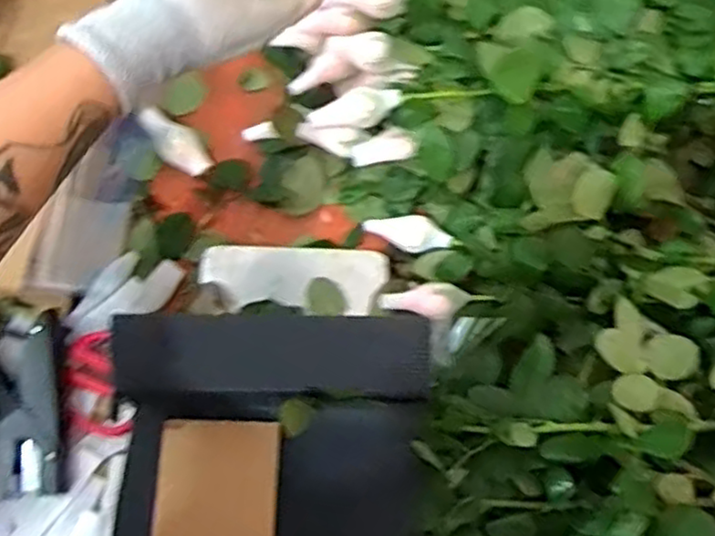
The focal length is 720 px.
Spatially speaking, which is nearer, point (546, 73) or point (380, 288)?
point (546, 73)

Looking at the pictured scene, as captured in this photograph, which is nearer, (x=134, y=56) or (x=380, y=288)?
(x=134, y=56)

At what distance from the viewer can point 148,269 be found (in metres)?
0.70

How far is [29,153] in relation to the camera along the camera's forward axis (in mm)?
349

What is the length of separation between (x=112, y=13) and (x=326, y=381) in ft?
0.86

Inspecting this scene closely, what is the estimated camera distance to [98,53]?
1.198 feet

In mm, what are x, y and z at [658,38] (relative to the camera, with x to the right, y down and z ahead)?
(261, -199, 631)

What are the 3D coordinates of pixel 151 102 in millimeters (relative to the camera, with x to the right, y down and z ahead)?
(-208, -167, 721)

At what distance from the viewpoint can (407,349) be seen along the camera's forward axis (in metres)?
0.48

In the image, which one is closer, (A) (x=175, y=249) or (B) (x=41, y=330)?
(B) (x=41, y=330)

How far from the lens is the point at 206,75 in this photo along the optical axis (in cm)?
76.5

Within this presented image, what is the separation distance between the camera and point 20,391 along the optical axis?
2.002 ft

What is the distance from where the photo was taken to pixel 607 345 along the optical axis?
0.58m

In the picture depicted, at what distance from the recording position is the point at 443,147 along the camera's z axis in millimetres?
652

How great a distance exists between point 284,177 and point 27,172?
401 mm

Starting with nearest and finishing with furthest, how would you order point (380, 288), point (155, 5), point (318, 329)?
point (155, 5) < point (318, 329) < point (380, 288)

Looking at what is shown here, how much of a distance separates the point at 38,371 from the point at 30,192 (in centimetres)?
31.2

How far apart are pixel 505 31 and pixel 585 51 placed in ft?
0.23

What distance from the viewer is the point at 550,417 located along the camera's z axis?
1.808 ft

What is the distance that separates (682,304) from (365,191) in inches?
12.42

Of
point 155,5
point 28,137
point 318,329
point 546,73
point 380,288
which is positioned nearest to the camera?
point 28,137

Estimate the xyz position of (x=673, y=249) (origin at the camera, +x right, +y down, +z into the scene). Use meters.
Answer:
(0.285, -0.017, 0.654)

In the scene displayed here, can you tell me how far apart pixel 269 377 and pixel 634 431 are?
0.889 ft
